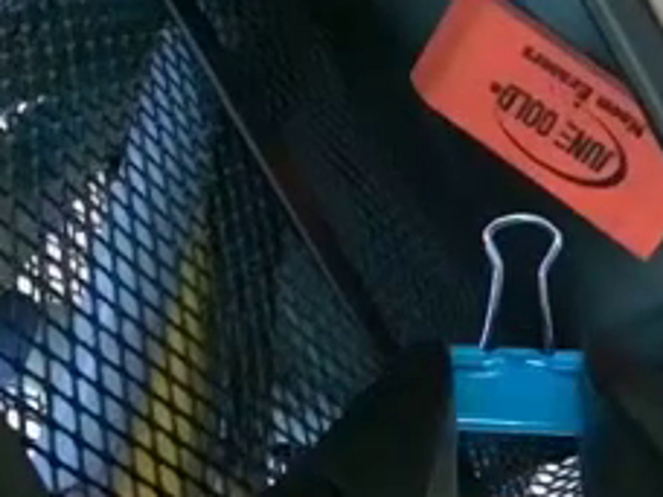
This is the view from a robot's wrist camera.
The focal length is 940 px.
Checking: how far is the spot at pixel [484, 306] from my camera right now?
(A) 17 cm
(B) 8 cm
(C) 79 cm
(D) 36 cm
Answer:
(A)
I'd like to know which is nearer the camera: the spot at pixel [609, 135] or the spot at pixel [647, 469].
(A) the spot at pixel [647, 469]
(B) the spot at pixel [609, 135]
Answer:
(A)
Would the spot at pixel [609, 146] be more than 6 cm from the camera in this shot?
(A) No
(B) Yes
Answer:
(B)
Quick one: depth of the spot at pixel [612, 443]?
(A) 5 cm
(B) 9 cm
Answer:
(B)
